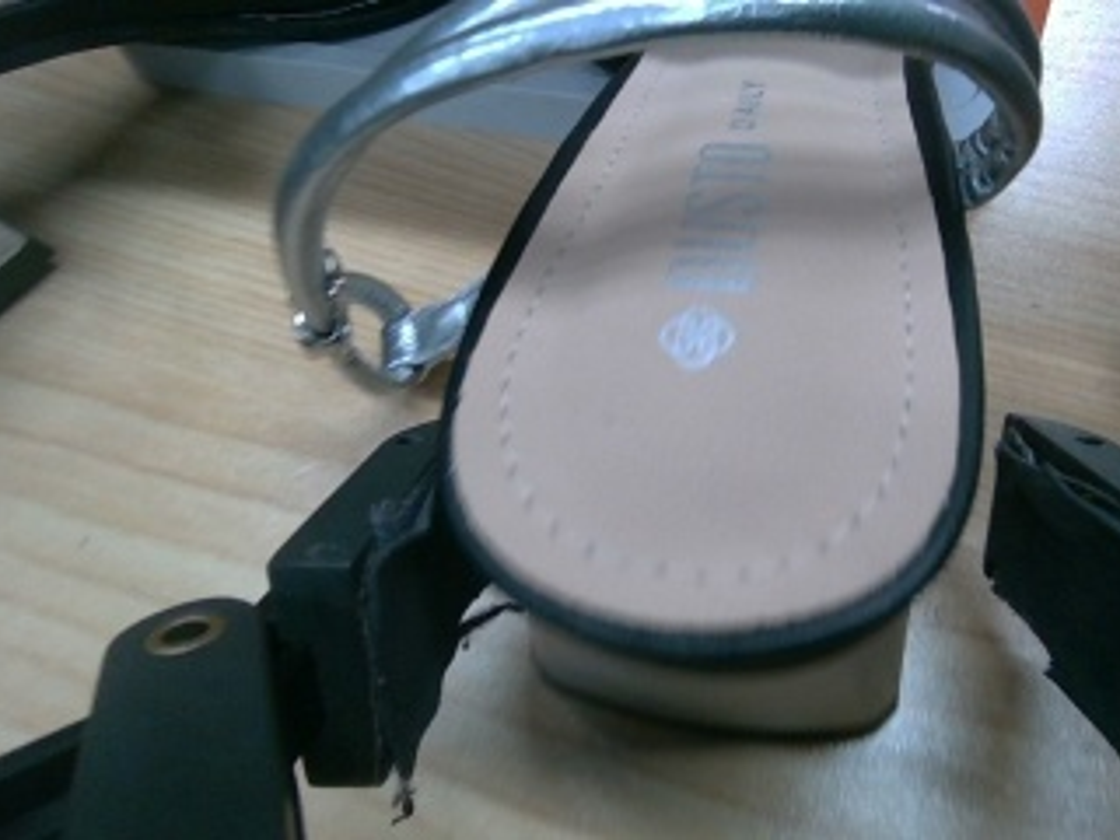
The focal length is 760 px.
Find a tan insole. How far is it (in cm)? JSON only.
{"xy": [705, 432], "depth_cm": 7.0}
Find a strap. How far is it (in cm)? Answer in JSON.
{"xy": [488, 40], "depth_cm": 7.1}
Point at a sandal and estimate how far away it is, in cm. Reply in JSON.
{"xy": [705, 495], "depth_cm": 6.7}
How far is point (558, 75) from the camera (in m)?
0.175
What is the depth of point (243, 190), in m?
0.178
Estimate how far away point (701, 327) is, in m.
0.077
